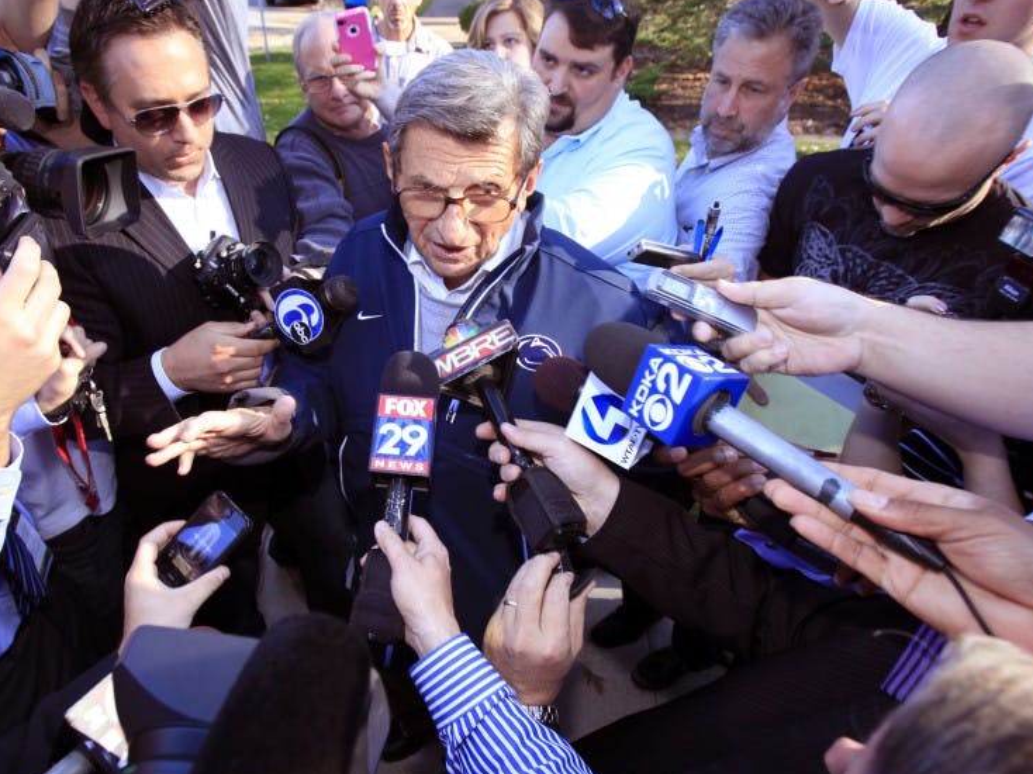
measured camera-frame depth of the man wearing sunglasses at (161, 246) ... 1.3m.
